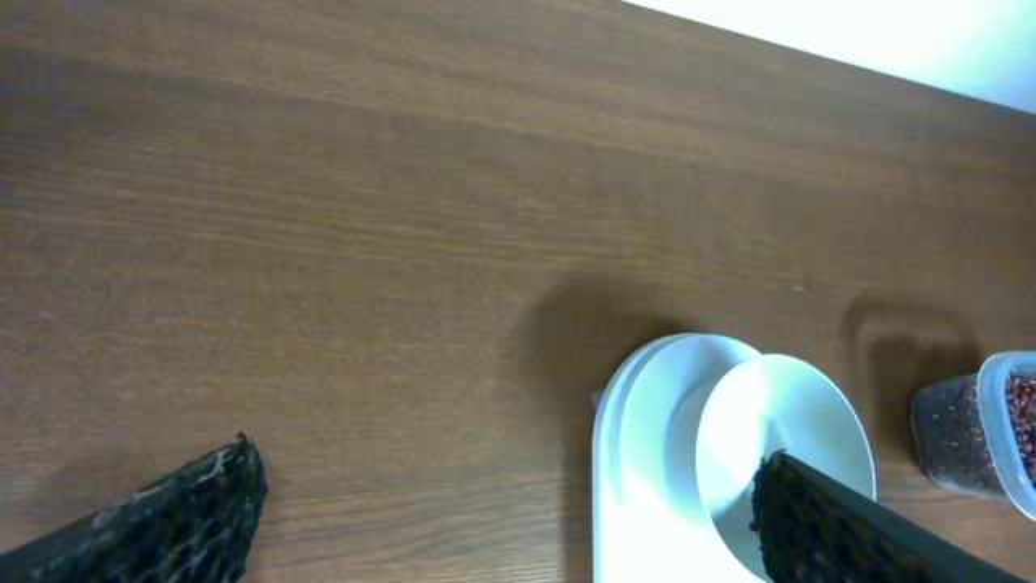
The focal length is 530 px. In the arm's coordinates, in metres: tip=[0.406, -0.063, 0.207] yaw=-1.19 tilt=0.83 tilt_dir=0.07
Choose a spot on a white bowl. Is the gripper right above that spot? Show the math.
White bowl: pixel (779, 407)
Spot straight below the gripper: (394, 469)
Offset right in the image ≈ 0.224 m
Offset up in the image ≈ 0.037 m
Image right, in the arm's axes = (cos(yaw), sin(yaw)) = (cos(-1.19), sin(-1.19)) = (0.372, -0.928)
Image up, in the arm's axes = (-sin(yaw), cos(yaw)) = (0.928, 0.372)
Move = offset right * image right + offset up * image up = 0.224 * (0.372, -0.928) + 0.037 * (0.928, 0.372) = (0.118, -0.194) m
Target = tip + move = (0.406, -0.063) + (0.118, -0.194) = (0.524, -0.257) m
Distance to move = sqrt(0.118^2 + (-0.194)^2) = 0.227 m
Lined up (within 0.02 m)? 0.227 >= 0.02, so no
